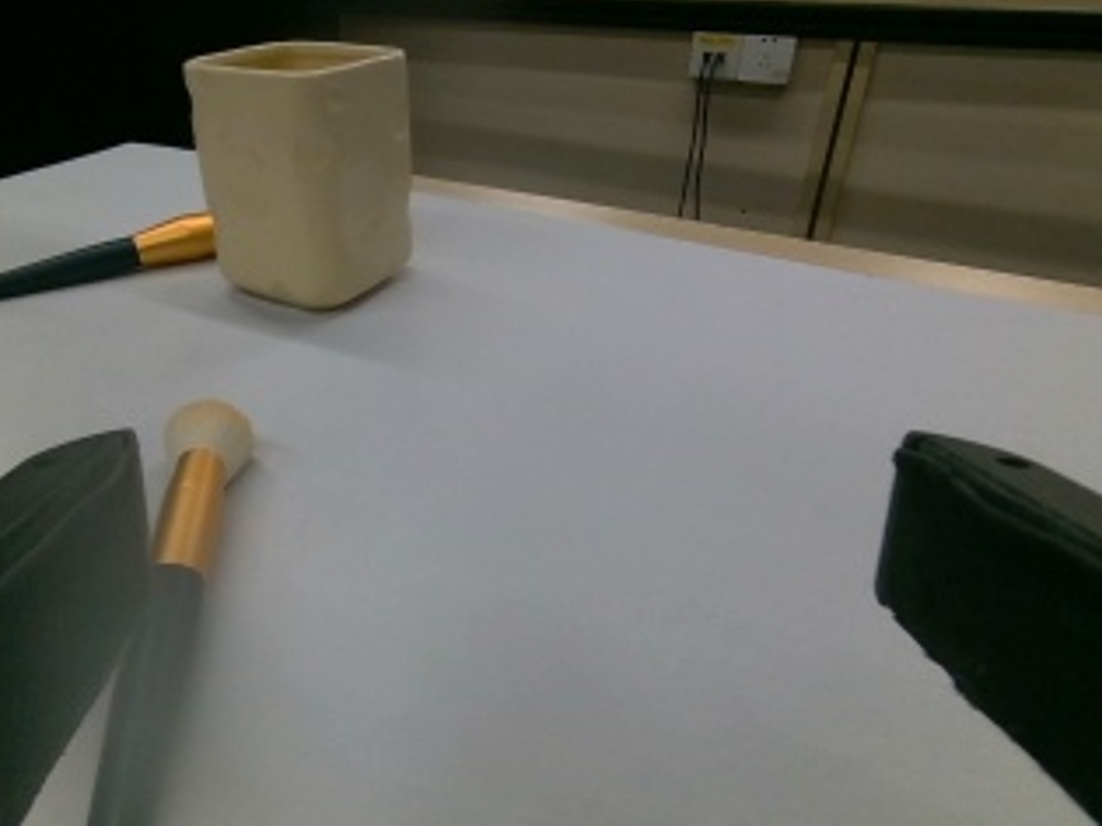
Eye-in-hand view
Query: Determine the physical width of the cup. Answer in mm.
Result: 97 mm
Query: Guess how far the makeup brush at <173, 243> is from the lens. Answer in mm.
Result: 412 mm
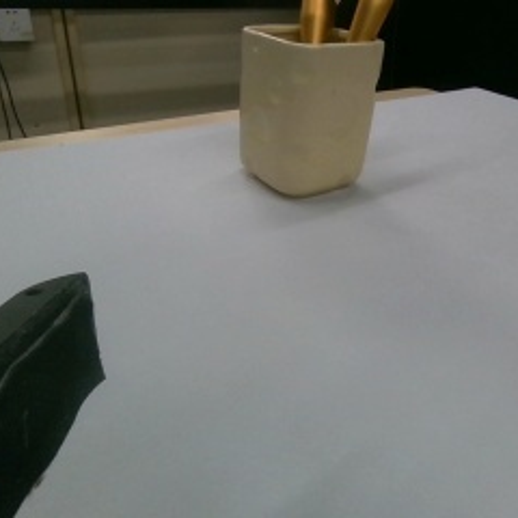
Query: Guess how far the cup is from the lens. Answer in mm.
Result: 297 mm
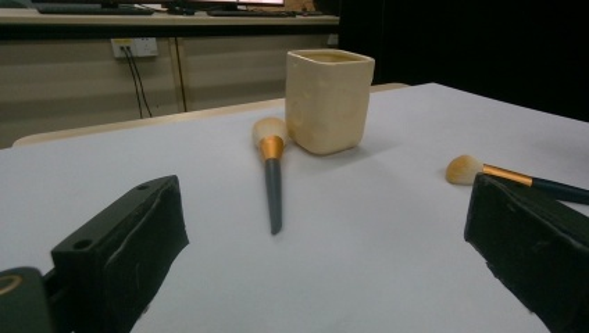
Query: Guess how far the cup is from the lens. Answer in mm.
Result: 304 mm
